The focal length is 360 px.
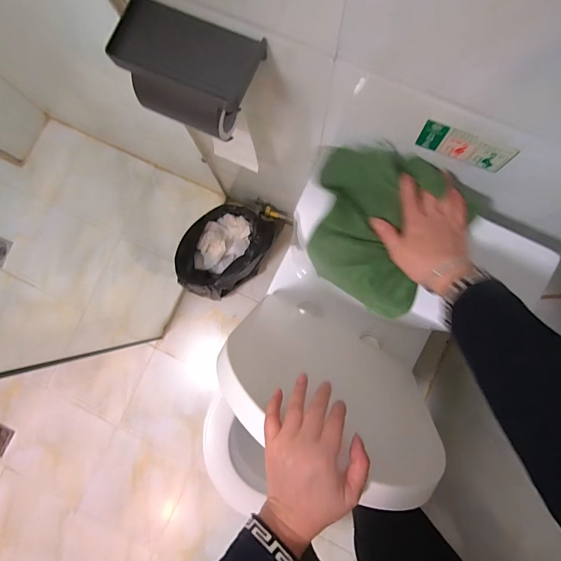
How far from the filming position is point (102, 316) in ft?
3.396

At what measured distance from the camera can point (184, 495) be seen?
102.7 centimetres

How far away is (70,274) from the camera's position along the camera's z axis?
103.6cm

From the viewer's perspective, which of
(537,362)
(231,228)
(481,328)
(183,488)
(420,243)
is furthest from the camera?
(183,488)

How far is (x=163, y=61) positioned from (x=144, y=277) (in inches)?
28.48

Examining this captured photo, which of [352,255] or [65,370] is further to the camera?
[65,370]

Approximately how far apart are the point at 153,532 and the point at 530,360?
3.595 feet

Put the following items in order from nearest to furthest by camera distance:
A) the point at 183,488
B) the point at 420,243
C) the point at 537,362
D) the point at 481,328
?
1. the point at 537,362
2. the point at 481,328
3. the point at 420,243
4. the point at 183,488

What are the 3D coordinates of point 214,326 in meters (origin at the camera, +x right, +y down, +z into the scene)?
(-0.195, 0.134, 1.054)

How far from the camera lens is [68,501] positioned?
3.216ft

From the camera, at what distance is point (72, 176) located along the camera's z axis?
1048mm

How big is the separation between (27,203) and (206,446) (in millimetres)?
877

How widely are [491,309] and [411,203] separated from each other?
162mm

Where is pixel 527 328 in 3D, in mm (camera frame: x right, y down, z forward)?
(231, 44, 342)

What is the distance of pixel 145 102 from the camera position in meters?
0.427

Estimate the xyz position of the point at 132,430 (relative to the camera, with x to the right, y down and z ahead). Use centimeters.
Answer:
(-42.5, 42.8, 102.0)

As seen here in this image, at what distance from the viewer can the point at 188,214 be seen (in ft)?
3.231

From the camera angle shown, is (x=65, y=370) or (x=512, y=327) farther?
(x=65, y=370)

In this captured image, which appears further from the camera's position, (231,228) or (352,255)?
(231,228)

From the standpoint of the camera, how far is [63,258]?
3.406 ft

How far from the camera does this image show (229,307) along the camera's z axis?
1046 mm

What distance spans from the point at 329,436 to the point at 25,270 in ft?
3.435

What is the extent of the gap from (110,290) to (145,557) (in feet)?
2.461
